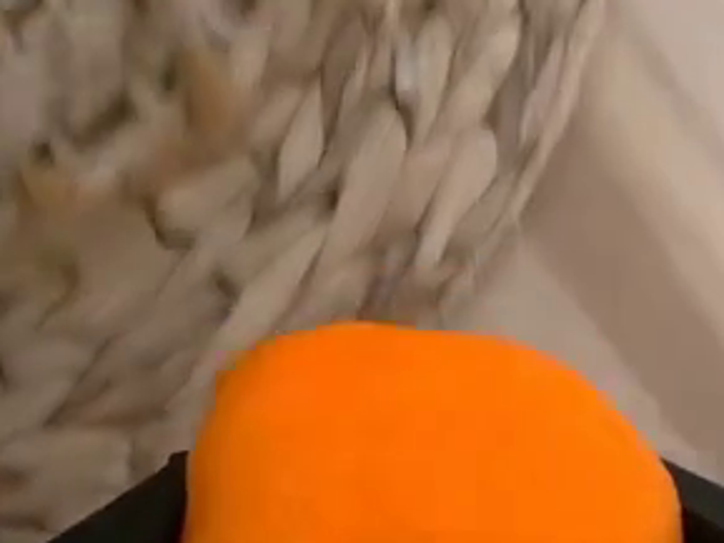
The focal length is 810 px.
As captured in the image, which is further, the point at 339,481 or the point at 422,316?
the point at 422,316

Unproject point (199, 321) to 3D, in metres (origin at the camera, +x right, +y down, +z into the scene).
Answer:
(-0.037, 0.012, 0.184)

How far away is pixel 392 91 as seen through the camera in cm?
19.2

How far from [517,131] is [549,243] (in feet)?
0.089

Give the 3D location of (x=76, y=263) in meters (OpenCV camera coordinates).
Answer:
(-0.067, -0.002, 0.191)

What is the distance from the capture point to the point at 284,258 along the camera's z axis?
0.185 meters

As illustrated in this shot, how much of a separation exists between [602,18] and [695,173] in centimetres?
4.5

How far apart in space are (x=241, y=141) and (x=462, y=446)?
0.126 m

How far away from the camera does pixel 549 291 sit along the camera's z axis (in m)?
0.187

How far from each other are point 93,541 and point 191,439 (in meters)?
0.103

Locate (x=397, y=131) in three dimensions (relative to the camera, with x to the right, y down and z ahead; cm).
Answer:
(0.8, -3.2, 19.0)

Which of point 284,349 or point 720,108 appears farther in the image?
point 720,108

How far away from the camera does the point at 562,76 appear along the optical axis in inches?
7.70

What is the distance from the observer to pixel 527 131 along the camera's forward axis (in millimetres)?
191

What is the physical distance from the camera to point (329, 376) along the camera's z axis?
9.1 centimetres

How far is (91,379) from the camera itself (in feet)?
0.602

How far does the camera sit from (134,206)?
0.193 metres

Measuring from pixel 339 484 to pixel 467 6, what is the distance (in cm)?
14.7

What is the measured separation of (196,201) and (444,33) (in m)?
0.070

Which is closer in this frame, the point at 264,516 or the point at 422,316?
the point at 264,516

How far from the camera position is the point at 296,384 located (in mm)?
90
